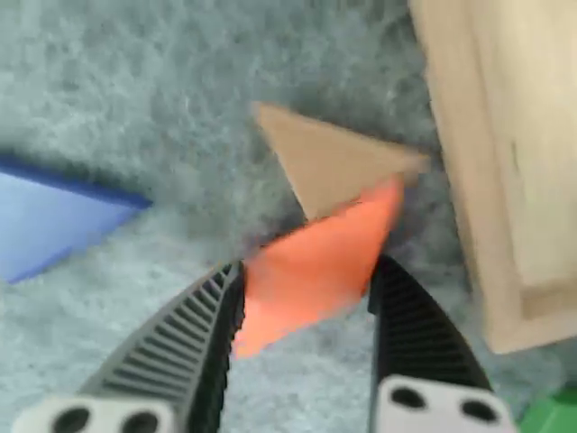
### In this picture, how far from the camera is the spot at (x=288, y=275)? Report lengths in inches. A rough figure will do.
Roughly 5 inches.

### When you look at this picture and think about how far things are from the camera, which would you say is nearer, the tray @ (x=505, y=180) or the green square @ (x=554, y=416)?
The tray.

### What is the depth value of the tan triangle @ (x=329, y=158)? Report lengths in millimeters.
Roughly 110 millimeters.

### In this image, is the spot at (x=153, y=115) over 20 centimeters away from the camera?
No.

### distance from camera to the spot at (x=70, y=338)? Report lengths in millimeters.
Roughly 140 millimeters.

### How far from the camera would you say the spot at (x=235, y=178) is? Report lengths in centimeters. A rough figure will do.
Roughly 12 centimeters.

